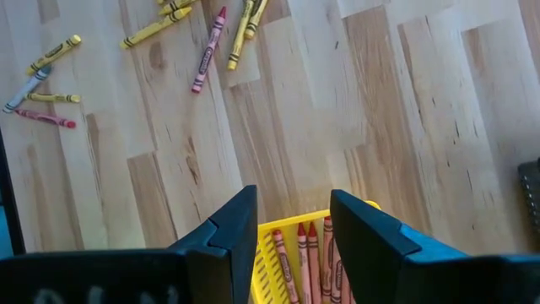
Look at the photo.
Input: Determine the axial distance between the fingertips and the yellow tray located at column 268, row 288.
Output: Close to 8.4 cm.
Input: What planar nudge makes the fingers point straight at the yellow tray?
Output: 1.6 cm to the left and 13.8 cm down to line up with the yellow tray.
Input: Tell me the sideways offset of the red crayon located at column 220, row 19 relative to the end effector.
Output: About 6.6 cm to the left, I think.
Input: Tool tip moves 30 cm along its heading. Still short of the red crayon located at column 220, row 19 afterwards? Reply YES or NO.
Output: NO
